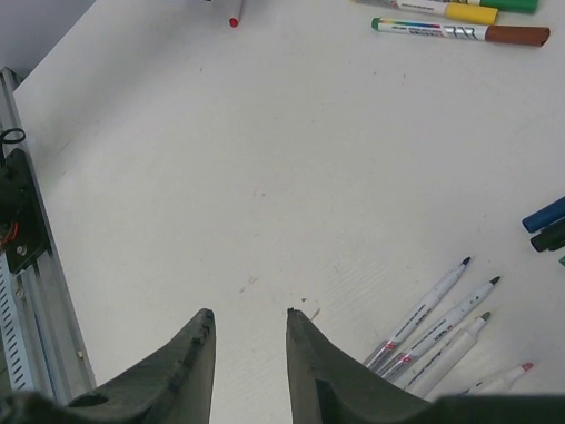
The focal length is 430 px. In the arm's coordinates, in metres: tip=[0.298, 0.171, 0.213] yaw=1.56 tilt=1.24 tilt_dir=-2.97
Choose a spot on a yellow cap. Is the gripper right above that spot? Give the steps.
Yellow cap: pixel (479, 17)
Where the gripper would land: (381, 367)
Gap right in the image ≈ 0.104 m
Gap up in the image ≈ 0.264 m
Image right, in the arm's axes = (cos(yaw), sin(yaw)) = (cos(1.56), sin(1.56)) = (0.011, 1.000)
Image up, in the arm's axes = (-sin(yaw), cos(yaw)) = (-1.000, 0.011)
Move = gap right · image right + gap up · image up = 0.104 · (0.011, 1.000) + 0.264 · (-1.000, 0.011) = (-0.263, 0.107) m
New position = tip + move = (0.298, 0.171) + (-0.263, 0.107) = (0.035, 0.278) m
Length of the move = √((-0.263)² + 0.107²) = 0.284 m
Lined up (within 0.02 m)? 0.284 ≥ 0.02, so no
